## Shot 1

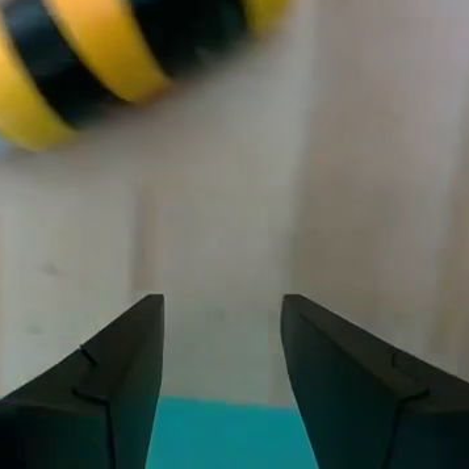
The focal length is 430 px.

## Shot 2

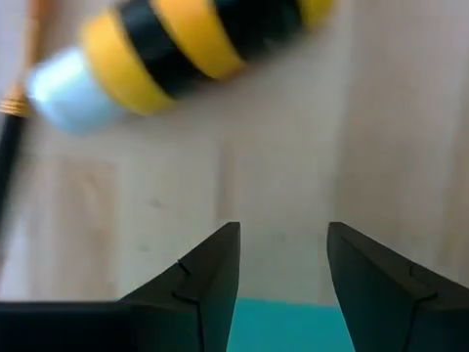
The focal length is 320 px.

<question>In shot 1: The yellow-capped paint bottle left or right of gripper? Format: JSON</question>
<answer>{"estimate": "left"}</answer>
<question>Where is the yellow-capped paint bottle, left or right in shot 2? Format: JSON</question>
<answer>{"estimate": "left"}</answer>
